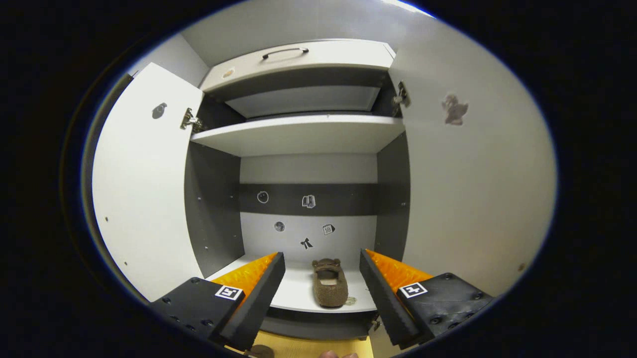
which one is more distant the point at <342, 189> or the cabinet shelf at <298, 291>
The point at <342, 189>, it's more distant.
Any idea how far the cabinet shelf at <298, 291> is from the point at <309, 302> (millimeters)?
62 millimeters or so.
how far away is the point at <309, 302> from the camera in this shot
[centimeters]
Around 28 centimeters.
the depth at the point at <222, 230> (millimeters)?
Approximately 433 millimeters.
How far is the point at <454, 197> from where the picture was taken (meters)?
About 0.13 meters from the camera.
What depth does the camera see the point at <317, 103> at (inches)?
Looks like 18 inches.
